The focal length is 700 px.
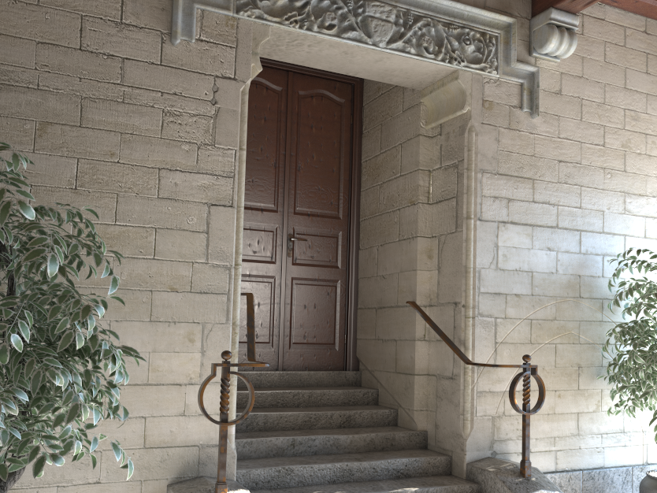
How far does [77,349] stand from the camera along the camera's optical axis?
85.7 inches

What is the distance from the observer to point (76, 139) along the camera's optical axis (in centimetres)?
302

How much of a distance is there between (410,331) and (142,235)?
5.73 ft

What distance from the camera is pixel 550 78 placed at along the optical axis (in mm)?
4156

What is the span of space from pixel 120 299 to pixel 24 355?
1.23 ft

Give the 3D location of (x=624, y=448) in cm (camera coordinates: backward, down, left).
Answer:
(-414, 123, -180)

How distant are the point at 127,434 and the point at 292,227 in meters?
2.03

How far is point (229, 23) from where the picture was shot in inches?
132

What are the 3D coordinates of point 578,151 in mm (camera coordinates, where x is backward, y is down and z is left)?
(-4200, -573, -1512)

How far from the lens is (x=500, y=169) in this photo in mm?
3940

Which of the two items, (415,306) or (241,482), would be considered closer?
(241,482)

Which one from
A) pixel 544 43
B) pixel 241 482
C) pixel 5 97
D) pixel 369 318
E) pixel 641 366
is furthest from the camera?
pixel 369 318

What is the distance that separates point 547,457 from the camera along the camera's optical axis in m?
3.89

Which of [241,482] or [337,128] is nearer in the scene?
[241,482]

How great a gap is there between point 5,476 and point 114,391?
1.39ft

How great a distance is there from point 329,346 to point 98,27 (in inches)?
98.2

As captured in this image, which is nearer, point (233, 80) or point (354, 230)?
point (233, 80)

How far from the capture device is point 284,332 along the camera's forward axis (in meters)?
4.57

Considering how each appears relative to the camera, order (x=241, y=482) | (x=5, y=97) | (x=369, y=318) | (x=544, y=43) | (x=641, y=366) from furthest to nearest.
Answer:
(x=369, y=318), (x=544, y=43), (x=641, y=366), (x=241, y=482), (x=5, y=97)

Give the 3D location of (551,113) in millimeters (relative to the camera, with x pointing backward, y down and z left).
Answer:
(-4133, -790, -1319)

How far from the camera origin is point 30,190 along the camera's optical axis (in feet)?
9.60

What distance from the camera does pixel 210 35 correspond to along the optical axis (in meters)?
3.31

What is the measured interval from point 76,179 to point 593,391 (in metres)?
3.08
